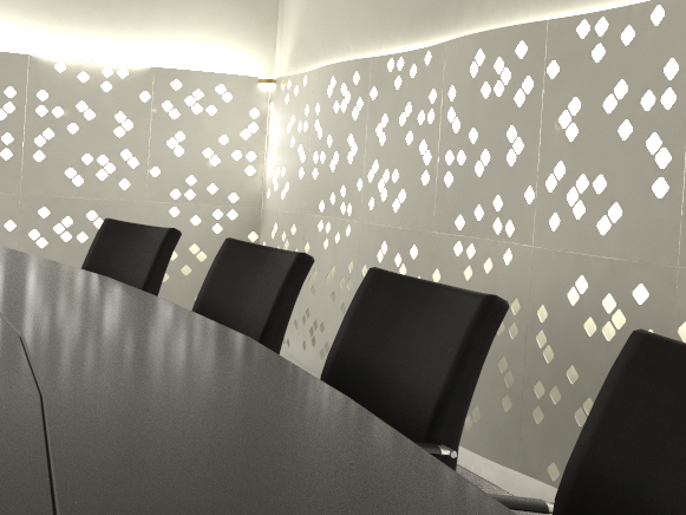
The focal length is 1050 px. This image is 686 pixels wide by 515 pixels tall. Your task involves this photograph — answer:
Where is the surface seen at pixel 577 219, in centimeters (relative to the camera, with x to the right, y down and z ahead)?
(62, -10, 284)

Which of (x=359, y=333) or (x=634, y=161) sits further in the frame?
(x=634, y=161)

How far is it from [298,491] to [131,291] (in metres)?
1.33

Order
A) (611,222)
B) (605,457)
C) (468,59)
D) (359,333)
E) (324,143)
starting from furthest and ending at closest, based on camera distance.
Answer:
(324,143) → (468,59) → (611,222) → (359,333) → (605,457)

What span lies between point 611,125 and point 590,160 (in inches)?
4.4

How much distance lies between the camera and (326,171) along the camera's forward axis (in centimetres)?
451

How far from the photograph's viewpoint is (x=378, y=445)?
1000 mm

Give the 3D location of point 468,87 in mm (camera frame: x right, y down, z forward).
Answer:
(404, -549, 3399)

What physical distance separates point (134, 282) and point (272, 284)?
0.73 meters

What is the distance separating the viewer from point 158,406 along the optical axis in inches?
42.7

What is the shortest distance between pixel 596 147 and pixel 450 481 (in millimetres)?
2041

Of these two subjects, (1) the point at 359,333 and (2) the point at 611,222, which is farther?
(2) the point at 611,222

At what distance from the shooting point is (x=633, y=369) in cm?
119

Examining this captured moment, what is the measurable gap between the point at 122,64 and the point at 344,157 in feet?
4.30

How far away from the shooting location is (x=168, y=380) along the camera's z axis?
122 centimetres

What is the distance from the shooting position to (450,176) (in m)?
3.65

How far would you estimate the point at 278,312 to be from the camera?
211cm

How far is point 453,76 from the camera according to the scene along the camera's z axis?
3.49 m

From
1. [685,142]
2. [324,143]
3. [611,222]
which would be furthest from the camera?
[324,143]

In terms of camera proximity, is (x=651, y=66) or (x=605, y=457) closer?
(x=605, y=457)

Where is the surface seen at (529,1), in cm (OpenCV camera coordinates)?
(57, -79, 323)

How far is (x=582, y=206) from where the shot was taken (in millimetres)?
2968

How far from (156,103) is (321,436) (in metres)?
4.15
